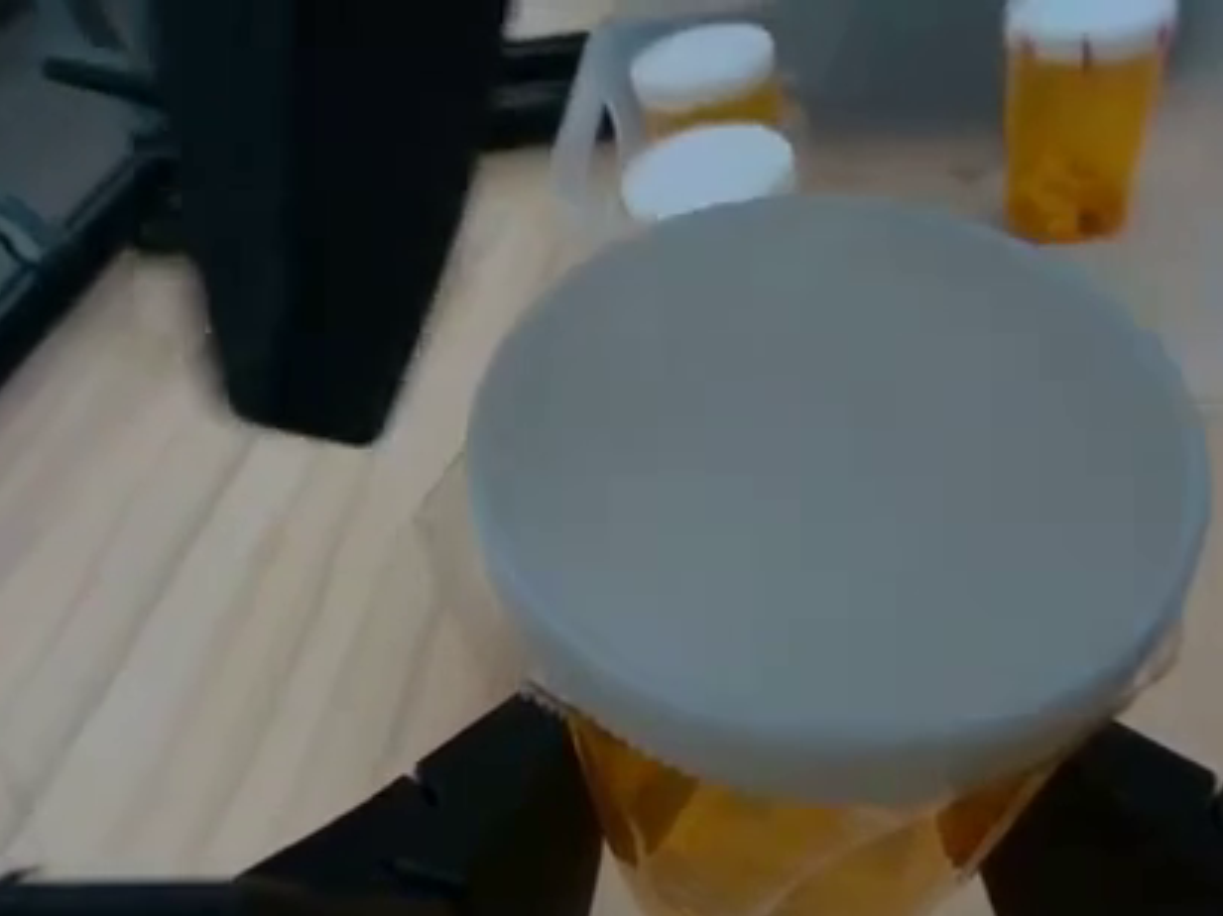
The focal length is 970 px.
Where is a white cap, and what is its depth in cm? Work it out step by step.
Location: (840, 450)
Edges: (469, 480), (1203, 519)
Size in pixels = sqrt((1203 - 469)**2 + (519 - 480)**2) = 735 px
Real size ~ 4.7 cm
Distance from the camera = focal length * real size / size in pixels = 970 * 4.7 / 735 = 6.2 cm
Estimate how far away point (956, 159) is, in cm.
35.5
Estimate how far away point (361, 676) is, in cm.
24.9
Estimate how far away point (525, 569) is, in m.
0.059
